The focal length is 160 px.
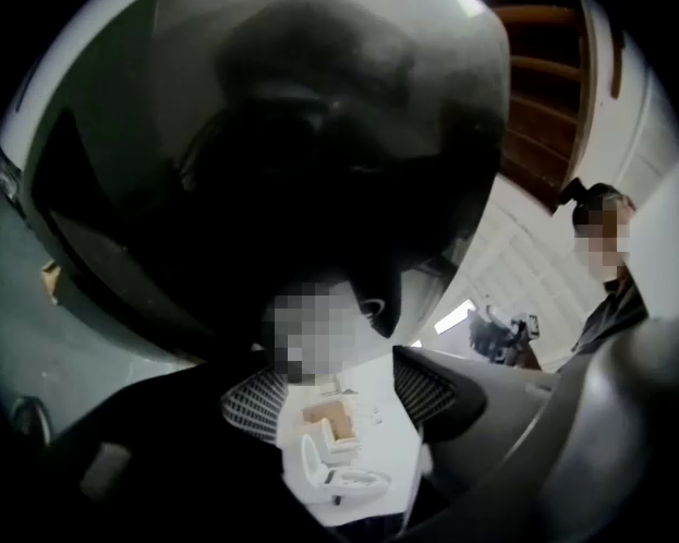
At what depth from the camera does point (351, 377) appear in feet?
13.724

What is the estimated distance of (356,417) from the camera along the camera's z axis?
2.993 metres

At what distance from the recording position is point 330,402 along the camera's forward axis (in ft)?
6.847

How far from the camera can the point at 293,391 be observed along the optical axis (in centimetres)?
241.2

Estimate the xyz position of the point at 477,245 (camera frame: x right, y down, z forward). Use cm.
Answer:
(171.8, -31.6, 167.1)

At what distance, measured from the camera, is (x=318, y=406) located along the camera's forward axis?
206.7 cm

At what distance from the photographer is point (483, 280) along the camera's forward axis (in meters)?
1.719

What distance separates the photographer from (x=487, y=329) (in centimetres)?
26.3

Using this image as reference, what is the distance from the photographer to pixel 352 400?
3.643 m

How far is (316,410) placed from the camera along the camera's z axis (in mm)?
2022
